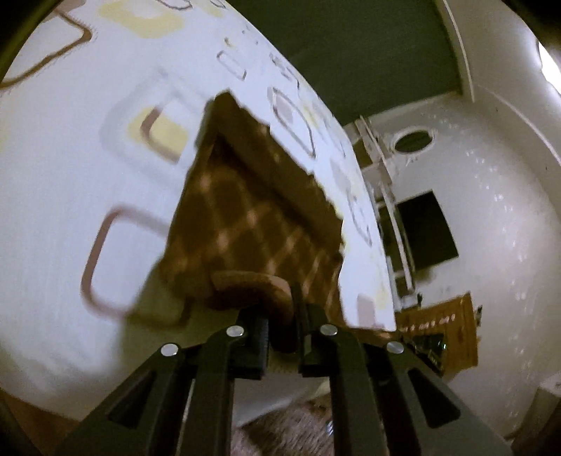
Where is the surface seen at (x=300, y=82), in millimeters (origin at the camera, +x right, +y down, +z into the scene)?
(108, -914, 1044)

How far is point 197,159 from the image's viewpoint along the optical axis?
0.253m

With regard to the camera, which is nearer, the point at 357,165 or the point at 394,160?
the point at 357,165

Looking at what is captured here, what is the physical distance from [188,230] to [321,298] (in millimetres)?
283

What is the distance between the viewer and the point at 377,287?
31.60 inches

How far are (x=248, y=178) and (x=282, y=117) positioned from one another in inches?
14.04

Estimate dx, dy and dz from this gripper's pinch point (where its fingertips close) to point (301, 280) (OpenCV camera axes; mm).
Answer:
(33, 41, 227)

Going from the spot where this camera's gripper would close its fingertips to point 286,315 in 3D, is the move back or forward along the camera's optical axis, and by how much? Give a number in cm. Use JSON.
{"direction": "back", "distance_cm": 3.6}

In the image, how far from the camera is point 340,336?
0.072m

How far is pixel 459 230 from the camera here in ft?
5.441

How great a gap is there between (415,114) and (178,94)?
11.195 ft

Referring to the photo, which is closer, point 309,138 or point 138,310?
point 138,310

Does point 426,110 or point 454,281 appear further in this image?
point 426,110

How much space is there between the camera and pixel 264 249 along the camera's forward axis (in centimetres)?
30.5

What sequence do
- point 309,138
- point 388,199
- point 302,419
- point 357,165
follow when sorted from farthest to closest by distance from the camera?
point 388,199, point 357,165, point 309,138, point 302,419

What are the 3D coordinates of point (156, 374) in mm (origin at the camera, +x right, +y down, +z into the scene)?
(-41, 45, 50)

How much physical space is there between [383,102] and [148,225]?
3370 mm

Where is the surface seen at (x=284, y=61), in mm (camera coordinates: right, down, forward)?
(16, -1062, 996)

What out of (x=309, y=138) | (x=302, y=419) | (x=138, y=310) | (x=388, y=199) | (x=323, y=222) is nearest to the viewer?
(x=138, y=310)

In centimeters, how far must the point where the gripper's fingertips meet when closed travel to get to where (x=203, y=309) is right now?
11.1

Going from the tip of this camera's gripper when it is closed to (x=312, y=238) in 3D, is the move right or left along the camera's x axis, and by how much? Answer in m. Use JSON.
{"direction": "right", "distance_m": 0.063}

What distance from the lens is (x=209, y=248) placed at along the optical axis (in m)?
0.224

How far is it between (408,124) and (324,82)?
136.7cm

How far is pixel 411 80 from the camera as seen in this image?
2012 mm

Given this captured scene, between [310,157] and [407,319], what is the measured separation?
5.000 feet

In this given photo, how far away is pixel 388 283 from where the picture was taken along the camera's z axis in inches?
40.81

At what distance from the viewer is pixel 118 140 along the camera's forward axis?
0.166 m
